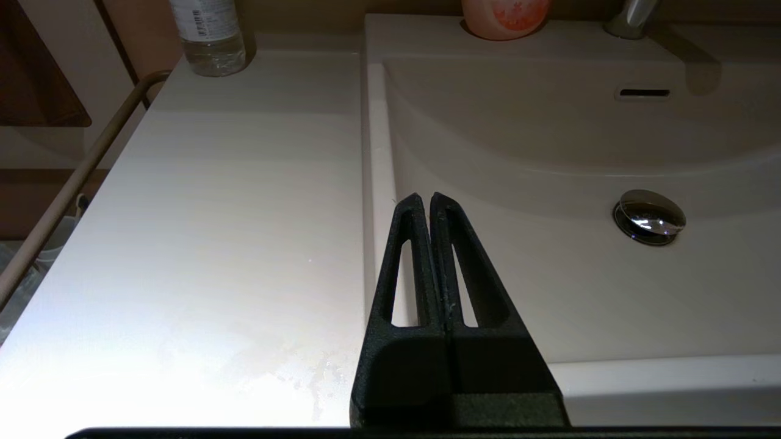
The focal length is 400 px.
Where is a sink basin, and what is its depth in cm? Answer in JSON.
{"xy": [568, 116], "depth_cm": 45.8}
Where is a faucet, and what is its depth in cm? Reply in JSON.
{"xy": [625, 26], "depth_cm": 46.3}
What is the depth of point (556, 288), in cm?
37.5
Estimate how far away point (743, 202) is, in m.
0.466
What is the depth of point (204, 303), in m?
0.274
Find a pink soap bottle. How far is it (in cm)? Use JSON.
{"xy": [500, 19], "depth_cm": 42.5}
